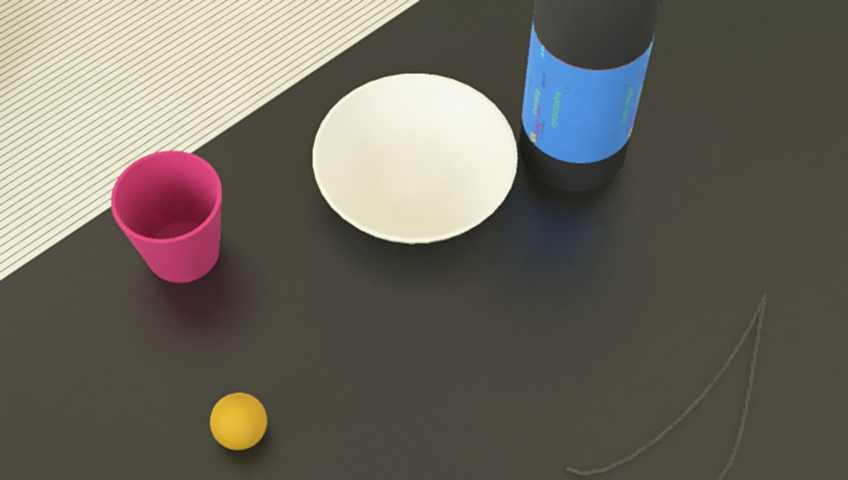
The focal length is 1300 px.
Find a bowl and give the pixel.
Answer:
(414, 158)

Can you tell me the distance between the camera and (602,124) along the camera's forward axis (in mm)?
974

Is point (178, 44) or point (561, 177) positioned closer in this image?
point (561, 177)

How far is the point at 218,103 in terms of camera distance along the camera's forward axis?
7.019ft

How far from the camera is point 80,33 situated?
2215 millimetres

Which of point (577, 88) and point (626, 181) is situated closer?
point (577, 88)

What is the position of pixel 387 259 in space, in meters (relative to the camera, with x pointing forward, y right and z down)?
(1.016, -0.028, 0.015)

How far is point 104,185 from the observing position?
205.6 centimetres

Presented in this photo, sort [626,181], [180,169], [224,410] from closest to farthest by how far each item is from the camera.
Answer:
[224,410] < [180,169] < [626,181]

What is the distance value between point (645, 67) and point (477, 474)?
319 millimetres

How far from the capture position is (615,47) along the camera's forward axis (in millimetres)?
897

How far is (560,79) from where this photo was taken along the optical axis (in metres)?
0.937

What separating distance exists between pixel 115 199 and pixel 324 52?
1278mm

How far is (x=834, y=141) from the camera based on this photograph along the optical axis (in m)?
1.075

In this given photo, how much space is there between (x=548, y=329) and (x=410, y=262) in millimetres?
120

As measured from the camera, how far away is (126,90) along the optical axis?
215.3cm

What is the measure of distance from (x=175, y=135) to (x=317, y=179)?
1.152m

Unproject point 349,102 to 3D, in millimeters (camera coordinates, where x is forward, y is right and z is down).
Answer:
(1048, -60, -111)
